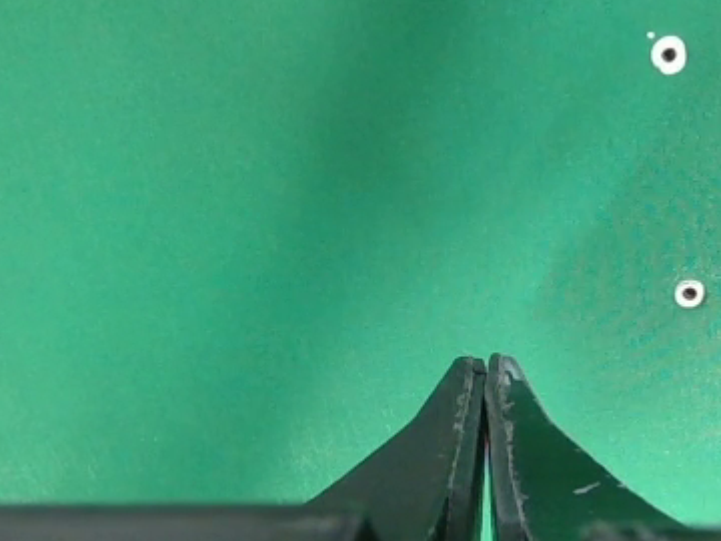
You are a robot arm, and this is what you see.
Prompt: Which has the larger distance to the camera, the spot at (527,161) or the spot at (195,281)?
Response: The spot at (195,281).

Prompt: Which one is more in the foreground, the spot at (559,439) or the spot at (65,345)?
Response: The spot at (559,439).

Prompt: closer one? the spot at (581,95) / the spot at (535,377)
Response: The spot at (581,95).

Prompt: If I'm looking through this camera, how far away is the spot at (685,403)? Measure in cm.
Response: Roughly 17.8 centimeters.

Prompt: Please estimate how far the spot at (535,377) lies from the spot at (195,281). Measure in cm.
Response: Roughly 8.9 centimeters.

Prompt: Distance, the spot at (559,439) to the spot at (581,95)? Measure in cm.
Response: Roughly 8.3 centimeters.

